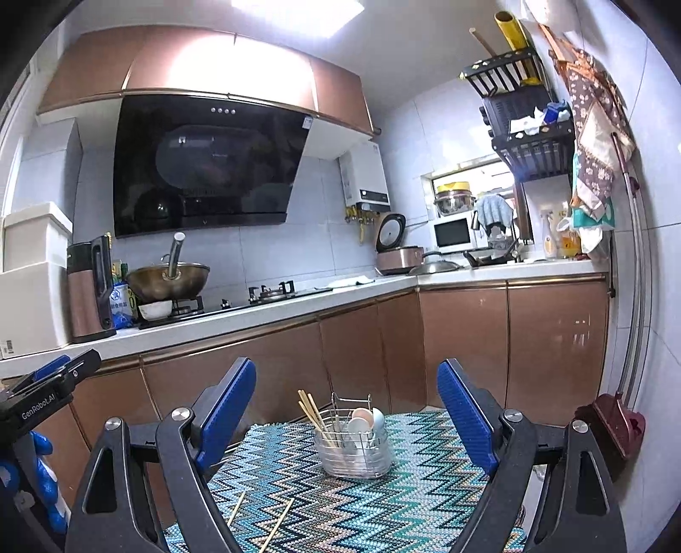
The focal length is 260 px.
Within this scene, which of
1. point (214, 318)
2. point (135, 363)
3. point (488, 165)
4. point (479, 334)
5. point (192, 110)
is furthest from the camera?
point (488, 165)

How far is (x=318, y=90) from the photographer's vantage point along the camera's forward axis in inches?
43.00

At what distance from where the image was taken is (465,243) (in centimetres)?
153.9

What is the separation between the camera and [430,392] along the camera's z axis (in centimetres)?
128.5

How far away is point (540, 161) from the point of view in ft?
2.948

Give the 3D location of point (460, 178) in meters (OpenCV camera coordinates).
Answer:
(0.795, -0.783, 1.600)

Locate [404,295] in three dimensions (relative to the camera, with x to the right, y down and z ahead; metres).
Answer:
(0.268, 0.026, 1.191)

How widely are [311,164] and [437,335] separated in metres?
1.297

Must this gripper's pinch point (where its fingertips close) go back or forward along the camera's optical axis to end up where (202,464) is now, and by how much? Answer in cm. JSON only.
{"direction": "back", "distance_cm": 6.9}

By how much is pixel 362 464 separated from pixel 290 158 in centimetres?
124.7

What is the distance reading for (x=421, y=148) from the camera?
1692 millimetres

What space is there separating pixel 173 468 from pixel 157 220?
1208mm

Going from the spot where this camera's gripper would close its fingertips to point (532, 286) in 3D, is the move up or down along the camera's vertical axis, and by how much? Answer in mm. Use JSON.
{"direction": "up", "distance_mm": 51}

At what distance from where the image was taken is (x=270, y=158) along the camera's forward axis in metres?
1.068

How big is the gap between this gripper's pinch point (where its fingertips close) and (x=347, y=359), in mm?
843

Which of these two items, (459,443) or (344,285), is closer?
(459,443)

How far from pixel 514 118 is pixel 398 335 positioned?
115.9cm

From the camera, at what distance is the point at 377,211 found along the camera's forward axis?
179.1 centimetres

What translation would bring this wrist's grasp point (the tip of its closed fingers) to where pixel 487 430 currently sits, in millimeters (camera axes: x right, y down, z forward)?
(47, 12, -58)

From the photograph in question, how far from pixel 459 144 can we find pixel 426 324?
4.096ft

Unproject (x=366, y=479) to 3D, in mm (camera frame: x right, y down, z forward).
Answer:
(40, 381, 427)

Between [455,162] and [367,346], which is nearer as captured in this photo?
[367,346]

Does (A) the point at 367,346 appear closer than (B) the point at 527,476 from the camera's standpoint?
No

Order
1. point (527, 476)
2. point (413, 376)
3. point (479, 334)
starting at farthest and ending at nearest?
point (413, 376), point (479, 334), point (527, 476)

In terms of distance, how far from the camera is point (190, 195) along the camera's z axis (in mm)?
864

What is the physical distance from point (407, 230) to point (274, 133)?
121.1cm

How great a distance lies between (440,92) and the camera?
56.95 inches
